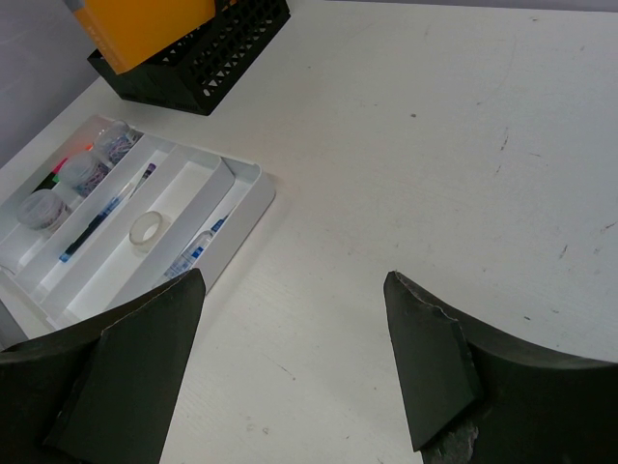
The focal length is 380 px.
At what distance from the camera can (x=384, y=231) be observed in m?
0.39

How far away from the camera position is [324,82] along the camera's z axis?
0.55 meters

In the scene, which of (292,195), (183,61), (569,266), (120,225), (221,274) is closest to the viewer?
(569,266)

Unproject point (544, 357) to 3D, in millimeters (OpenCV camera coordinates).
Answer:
(43, 22, 68)

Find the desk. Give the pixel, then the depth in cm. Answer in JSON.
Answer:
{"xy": [434, 145], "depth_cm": 42.2}

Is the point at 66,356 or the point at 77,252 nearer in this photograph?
the point at 66,356

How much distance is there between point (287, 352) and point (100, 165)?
41.1cm

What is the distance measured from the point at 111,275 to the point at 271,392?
0.27m

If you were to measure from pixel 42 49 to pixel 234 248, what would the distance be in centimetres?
66.7

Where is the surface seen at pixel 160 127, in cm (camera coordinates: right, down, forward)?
(-24.8, -18.4, 62.7)

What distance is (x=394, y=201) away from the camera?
40.1 centimetres

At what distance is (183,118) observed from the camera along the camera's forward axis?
2.027 ft

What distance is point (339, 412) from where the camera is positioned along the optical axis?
0.31 metres

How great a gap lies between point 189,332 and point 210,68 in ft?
1.80

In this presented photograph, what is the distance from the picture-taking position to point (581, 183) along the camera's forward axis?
34.4 cm

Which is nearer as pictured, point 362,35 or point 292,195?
point 292,195

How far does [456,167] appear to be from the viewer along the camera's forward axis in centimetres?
39.7

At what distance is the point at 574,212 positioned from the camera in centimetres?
33.3
